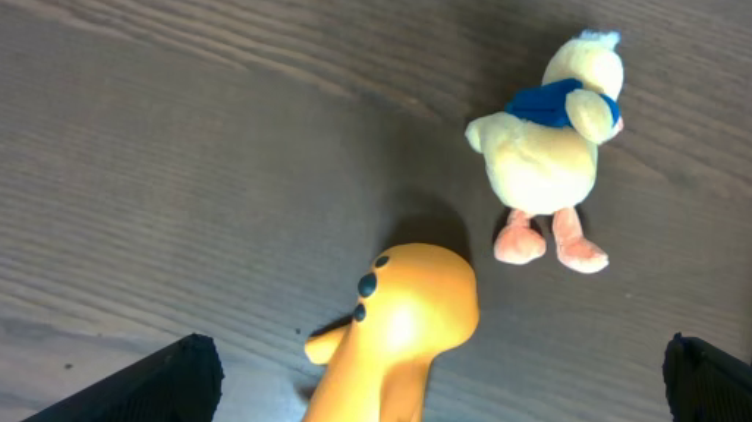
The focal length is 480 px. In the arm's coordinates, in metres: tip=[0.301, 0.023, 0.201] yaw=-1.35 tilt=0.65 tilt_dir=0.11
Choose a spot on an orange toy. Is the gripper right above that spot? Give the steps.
Orange toy: pixel (415, 317)
Spot straight below the gripper: (412, 314)
Offset right in the image ≈ 0.002 m
Offset up in the image ≈ -0.001 m
Image right, in the arm's axes = (cos(yaw), sin(yaw)) = (cos(-1.35), sin(-1.35)) = (0.219, -0.976)
Image up, in the arm's axes = (-sin(yaw), cos(yaw)) = (0.976, 0.219)
Move = offset right × image right + offset up × image up = 0.002 × (0.219, -0.976) + (-0.001) × (0.976, 0.219) = (-0.001, -0.002) m
New position = tip + move = (0.301, 0.023) + (-0.001, -0.002) = (0.300, 0.021) m
Distance to move = √((-0.001)² + (-0.002)²) = 0.002 m
Lined up (within 0.02 m)? 0.002 < 0.02, so yes
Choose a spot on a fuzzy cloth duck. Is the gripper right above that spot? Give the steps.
Fuzzy cloth duck: pixel (537, 141)
Spot straight below the gripper: (412, 314)
Offset right in the image ≈ 0.067 m
Offset up in the image ≈ 0.092 m
Image right, in the arm's axes = (cos(yaw), sin(yaw)) = (cos(-1.35), sin(-1.35)) = (0.219, -0.976)
Image up, in the arm's axes = (-sin(yaw), cos(yaw)) = (0.976, 0.219)
Move = offset right × image right + offset up × image up = 0.067 × (0.219, -0.976) + 0.092 × (0.976, 0.219) = (0.104, -0.045) m
New position = tip + move = (0.301, 0.023) + (0.104, -0.045) = (0.405, -0.022) m
Distance to move = √(0.104² + (-0.045)²) = 0.113 m
Lined up (within 0.02 m)? 0.113 ≥ 0.02, so no
